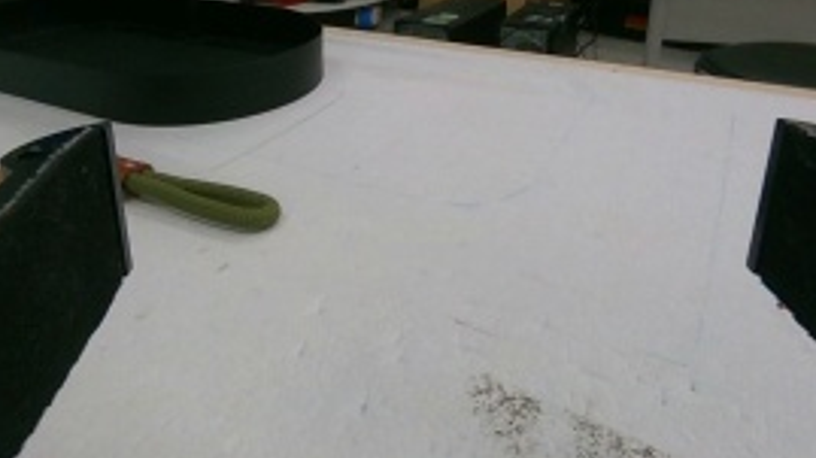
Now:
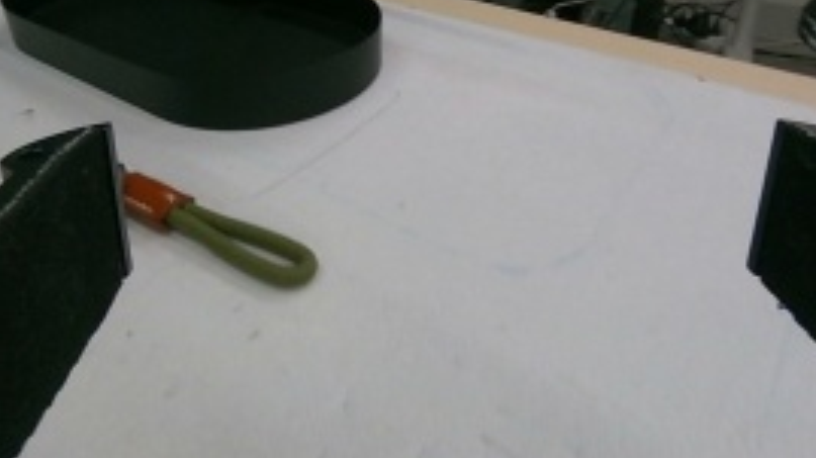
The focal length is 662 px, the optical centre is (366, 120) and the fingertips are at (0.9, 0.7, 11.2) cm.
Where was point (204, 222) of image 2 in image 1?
[166, 183]
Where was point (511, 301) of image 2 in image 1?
[468, 226]
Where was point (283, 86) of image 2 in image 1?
[234, 84]
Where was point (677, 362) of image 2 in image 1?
[625, 256]
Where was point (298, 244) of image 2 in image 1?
[261, 193]
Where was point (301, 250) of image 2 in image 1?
[264, 198]
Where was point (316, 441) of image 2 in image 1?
[296, 338]
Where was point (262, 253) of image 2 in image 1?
[225, 204]
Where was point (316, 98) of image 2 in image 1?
[266, 96]
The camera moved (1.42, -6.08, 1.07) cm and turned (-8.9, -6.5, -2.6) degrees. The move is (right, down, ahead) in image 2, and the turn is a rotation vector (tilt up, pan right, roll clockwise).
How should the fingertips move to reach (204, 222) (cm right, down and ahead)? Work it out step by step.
Same point in image 1: (166, 183)
Lens distortion: small
With the camera's turn undone = (166, 183) rotated by (8.9, 6.5, 2.6) degrees = (246, 72)
Parallax in y = 72 − 222 = -150 px
Pixels from centre = 72 − 120 = -48 px
Depth = (focal length × move down − pixels from centre × move ahead) / parallax = (662 × (-6.08) − (-48) × 1.07) / (-150) = (-4024.96 − (-51.36)) / (-150) = -3973.6 / (-150) = 26.5 cm
Right of the camera = (x − centre x) × depth / focal length = (204 − 366) × 26.5 / 662 = -6.5 cm
Down from the camera = (y − centre y) × depth / focal length = (222 − 120) × 26.5 / 662 = 4.1 cm
From the fingertips = (right, down, depth) − fingertips = (-6.5, 4.1, 26.5) − (0.9, 0.7, 11.2) = (-7.4, 3.4, 15.3) cm
Between the fingers? no
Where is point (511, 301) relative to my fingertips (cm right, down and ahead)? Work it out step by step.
Same point in image 1: (468, 226)
Lens distortion: small
With the camera's turn undone = (468, 226) rotated by (8.9, 6.5, 2.6) degrees = (542, 130)
Parallax in y = 130 − 301 = -171 px
Pixels from centre = 130 − 120 = 10 px
Depth = (focal length × move down − pixels from centre × move ahead) / parallax = (662 × (-6.08) − 10 × 1.07) / (-171) = (-4024.96 − 10.7) / (-171) = -4035.66 / (-171) = 23.6 cm
Right of the camera = (x − centre x) × depth / focal length = (511 − 366) × 23.6 / 662 = 5.2 cm
Down from the camera = (y − centre y) × depth / focal length = (301 − 120) × 23.6 / 662 = 6.5 cm
From the fingertips = (right, down, depth) − fingertips = (5.2, 6.5, 23.6) − (0.9, 0.7, 11.2) = (4.3, 5.8, 12.4) cm
Between the fingers? no
